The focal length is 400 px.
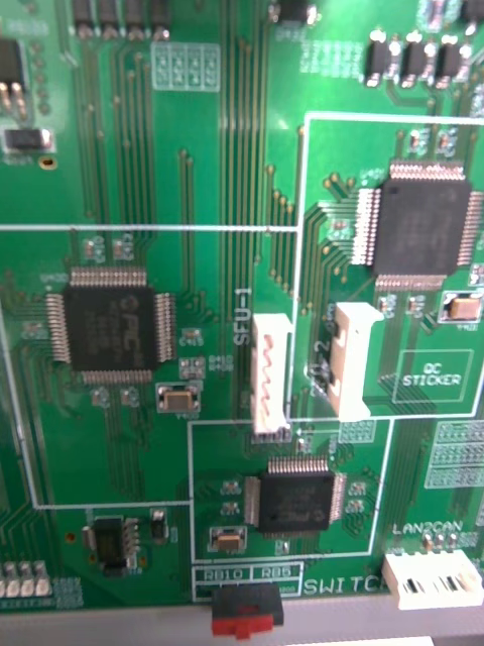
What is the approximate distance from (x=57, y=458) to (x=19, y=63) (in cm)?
4.4

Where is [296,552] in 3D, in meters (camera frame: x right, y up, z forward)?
(0.009, -0.034, 0.058)

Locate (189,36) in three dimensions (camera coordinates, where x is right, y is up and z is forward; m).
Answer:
(-0.004, 0.027, 0.036)

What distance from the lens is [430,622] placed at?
2.57 inches

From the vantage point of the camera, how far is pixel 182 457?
0.051m

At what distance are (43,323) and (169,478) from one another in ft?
0.084

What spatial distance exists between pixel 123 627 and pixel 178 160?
0.223ft

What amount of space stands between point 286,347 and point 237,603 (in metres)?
0.039

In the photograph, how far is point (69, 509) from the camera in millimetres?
53

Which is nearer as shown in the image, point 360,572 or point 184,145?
point 184,145

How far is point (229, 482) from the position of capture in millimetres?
53

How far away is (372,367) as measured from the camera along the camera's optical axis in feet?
0.161

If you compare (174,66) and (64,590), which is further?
(64,590)

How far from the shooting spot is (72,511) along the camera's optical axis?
0.174ft

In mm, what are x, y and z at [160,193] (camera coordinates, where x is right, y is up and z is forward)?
(-8, 13, 41)

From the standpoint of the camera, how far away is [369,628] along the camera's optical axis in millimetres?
65

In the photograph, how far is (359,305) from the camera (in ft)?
0.149

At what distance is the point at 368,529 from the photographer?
5.8 cm

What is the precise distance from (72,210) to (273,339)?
0.025 m
